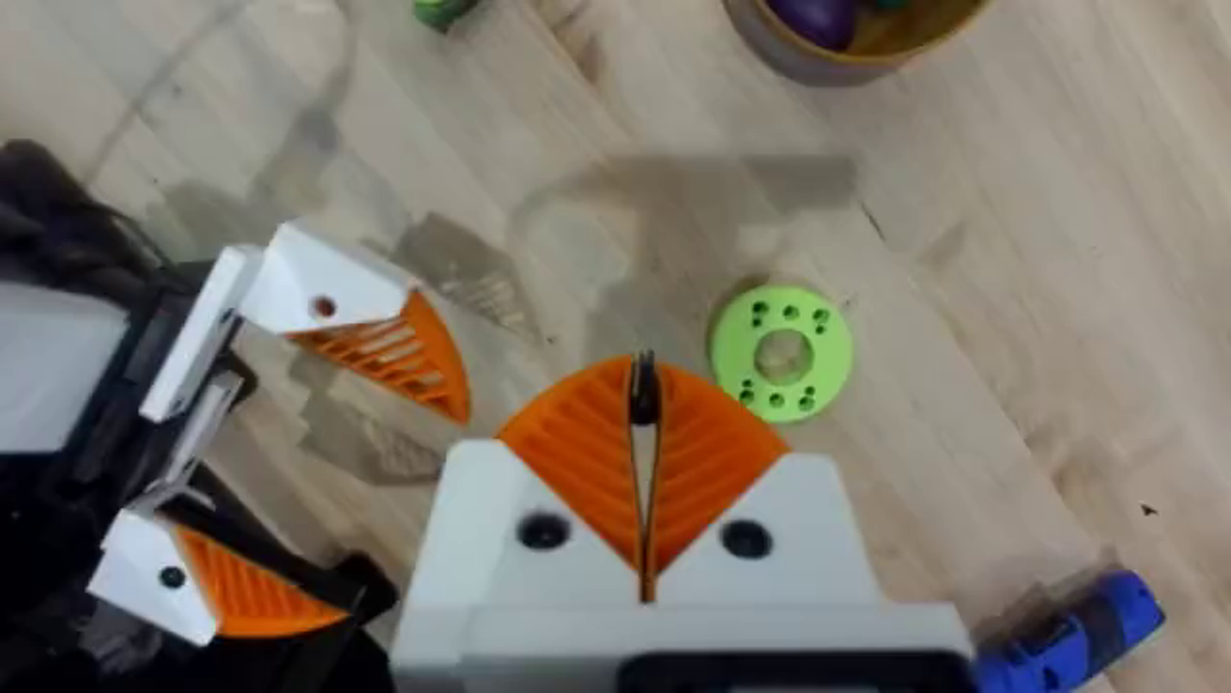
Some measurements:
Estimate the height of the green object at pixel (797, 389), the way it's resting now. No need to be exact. The green object at pixel (797, 389) stands 2 cm high.
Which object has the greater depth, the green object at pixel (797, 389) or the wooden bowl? Depth comparison of the green object at pixel (797, 389) and the wooden bowl: the farther is the green object.
